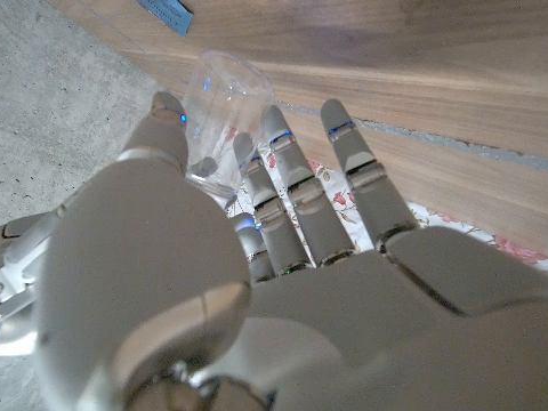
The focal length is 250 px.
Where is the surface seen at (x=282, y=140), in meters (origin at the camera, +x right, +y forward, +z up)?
(0.004, 0.139, 0.032)

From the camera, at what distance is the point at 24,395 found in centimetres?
75.1

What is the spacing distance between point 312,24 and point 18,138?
714 millimetres

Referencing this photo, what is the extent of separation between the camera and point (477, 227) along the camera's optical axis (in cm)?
41.6

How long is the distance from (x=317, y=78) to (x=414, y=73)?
8.3 centimetres

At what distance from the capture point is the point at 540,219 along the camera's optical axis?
281 mm

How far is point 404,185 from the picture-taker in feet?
1.334

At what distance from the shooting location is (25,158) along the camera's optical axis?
546 mm

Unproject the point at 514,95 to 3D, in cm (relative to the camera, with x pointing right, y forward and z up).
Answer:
(12.3, 15.1, 5.2)

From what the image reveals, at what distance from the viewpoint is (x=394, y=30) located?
0.480 ft

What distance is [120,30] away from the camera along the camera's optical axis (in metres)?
0.401

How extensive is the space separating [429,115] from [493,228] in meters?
0.269

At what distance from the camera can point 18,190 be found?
55.8cm

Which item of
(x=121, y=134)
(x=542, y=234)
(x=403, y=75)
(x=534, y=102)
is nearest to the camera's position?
(x=534, y=102)

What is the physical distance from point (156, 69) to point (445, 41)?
1.836 ft

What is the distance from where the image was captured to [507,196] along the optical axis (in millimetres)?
267

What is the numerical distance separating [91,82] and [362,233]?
2.330 feet

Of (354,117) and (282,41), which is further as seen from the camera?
(354,117)

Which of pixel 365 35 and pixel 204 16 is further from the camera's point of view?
pixel 204 16

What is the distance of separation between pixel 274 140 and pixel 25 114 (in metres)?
0.705

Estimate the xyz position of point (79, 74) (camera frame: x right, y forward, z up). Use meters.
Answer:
(-0.473, 0.569, 0.291)

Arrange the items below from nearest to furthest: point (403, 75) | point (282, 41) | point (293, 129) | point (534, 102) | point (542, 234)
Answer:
point (534, 102) → point (403, 75) → point (282, 41) → point (542, 234) → point (293, 129)

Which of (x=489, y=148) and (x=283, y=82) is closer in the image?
(x=489, y=148)
